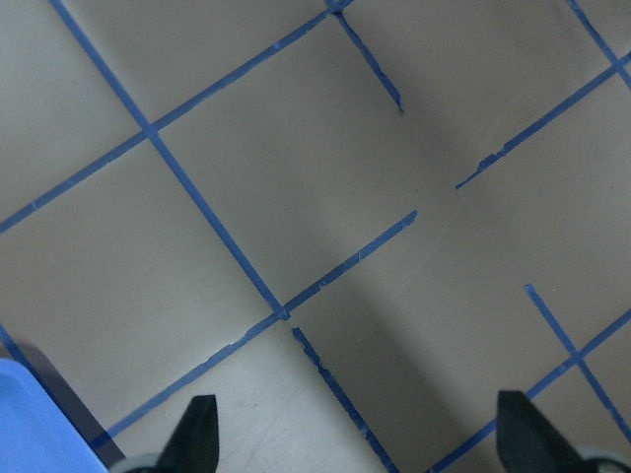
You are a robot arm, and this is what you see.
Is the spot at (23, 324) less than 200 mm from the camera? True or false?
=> false
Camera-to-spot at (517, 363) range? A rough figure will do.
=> 510 mm
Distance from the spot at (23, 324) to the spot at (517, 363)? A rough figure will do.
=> 526 mm
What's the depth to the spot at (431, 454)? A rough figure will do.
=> 497 mm
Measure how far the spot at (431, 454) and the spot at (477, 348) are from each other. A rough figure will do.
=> 126 mm
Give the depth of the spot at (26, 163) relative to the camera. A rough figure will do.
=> 468 mm
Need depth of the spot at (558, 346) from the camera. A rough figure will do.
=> 516 mm
